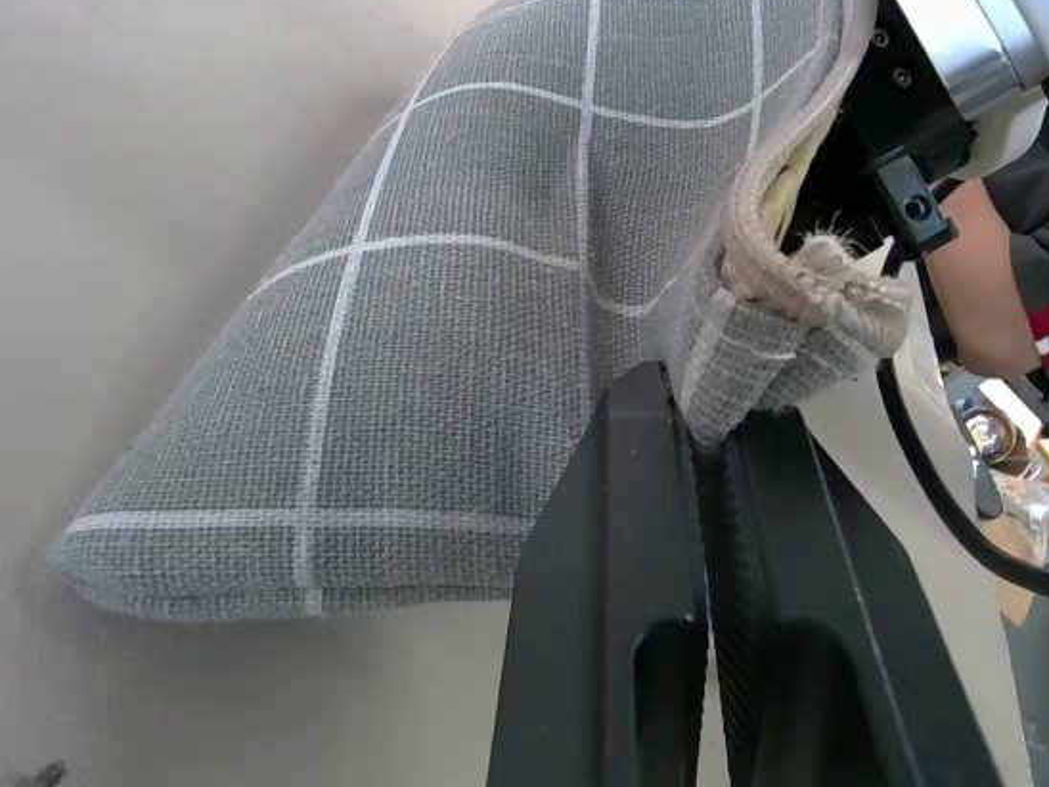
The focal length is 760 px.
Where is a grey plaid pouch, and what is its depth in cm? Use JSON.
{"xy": [542, 230], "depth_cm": 12.4}
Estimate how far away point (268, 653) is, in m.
0.097
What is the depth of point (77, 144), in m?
0.140
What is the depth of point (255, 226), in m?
0.152
